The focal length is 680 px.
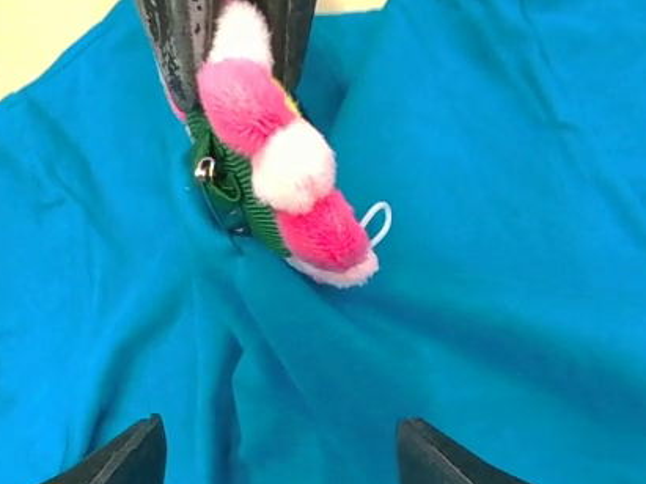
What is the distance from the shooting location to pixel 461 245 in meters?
0.240

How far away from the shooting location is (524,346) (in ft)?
0.738

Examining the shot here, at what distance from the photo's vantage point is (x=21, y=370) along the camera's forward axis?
0.884ft

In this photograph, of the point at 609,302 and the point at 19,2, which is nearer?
the point at 609,302

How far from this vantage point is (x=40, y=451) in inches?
9.67

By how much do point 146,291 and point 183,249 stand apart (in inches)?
0.85

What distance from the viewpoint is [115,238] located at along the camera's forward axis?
10.86 inches

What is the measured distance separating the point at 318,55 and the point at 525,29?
0.078 meters

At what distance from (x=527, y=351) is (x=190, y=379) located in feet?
0.394

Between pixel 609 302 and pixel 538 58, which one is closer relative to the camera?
pixel 609 302

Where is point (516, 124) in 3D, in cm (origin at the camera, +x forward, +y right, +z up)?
(24.6, 6.8, 4.1)

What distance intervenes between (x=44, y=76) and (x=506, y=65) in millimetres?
203

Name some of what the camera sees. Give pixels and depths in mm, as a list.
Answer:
- garment (634,187): 230 mm

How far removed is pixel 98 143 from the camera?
29.1cm

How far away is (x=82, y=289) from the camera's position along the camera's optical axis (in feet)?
0.896

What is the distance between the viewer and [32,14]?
0.328 metres

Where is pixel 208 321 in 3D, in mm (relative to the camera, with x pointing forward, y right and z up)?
(255, -44, -30)

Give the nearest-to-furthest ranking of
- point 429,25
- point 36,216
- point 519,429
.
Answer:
point 519,429 < point 429,25 < point 36,216
